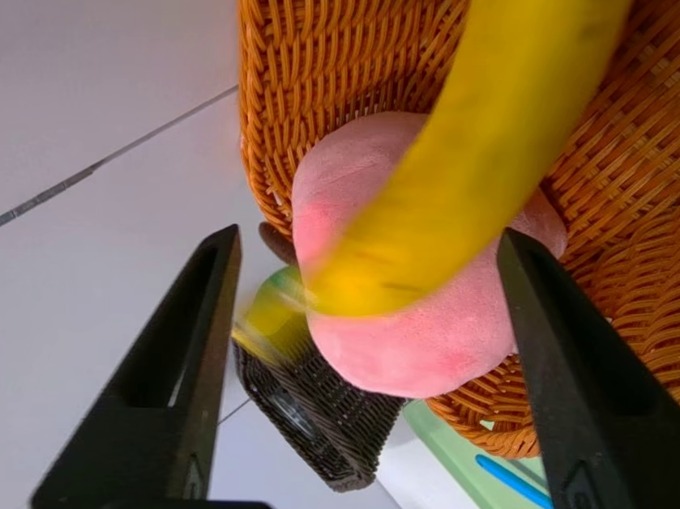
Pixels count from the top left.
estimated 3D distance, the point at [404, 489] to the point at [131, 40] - 77.4 cm
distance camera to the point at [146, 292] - 33.3 cm
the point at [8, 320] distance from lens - 25.6 cm
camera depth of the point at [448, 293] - 19.4 cm
